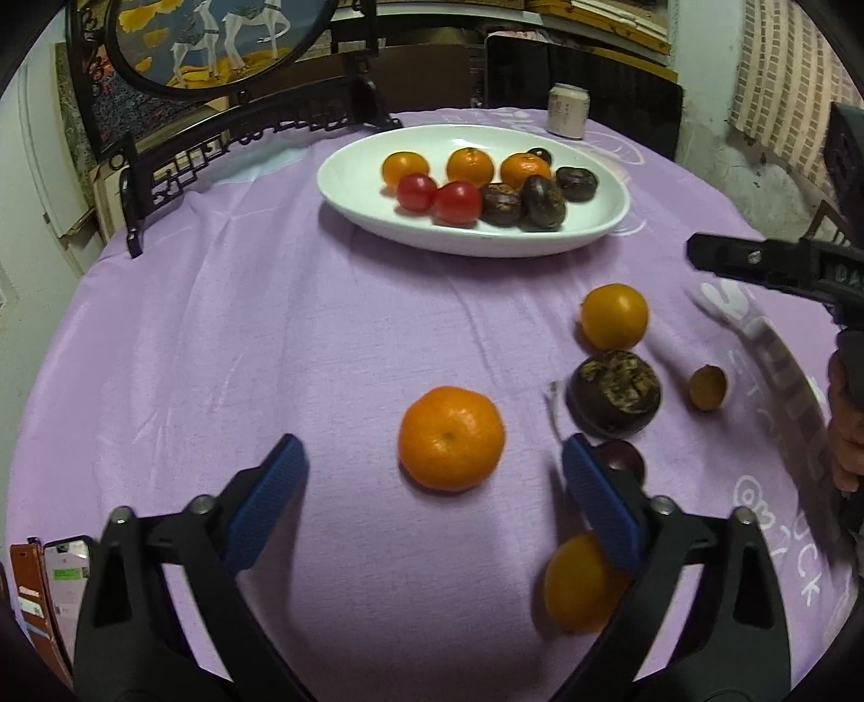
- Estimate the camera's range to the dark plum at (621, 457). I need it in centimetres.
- 10.1 centimetres, roughly.
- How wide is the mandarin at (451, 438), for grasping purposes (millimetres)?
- 36 millimetres wide.
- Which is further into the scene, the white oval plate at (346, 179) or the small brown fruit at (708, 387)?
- Probably the white oval plate.
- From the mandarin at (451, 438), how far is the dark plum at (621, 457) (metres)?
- That's roughly 0.063 metres.
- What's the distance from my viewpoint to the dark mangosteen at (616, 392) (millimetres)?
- The camera is 118 millimetres from the dark mangosteen at (616, 392).
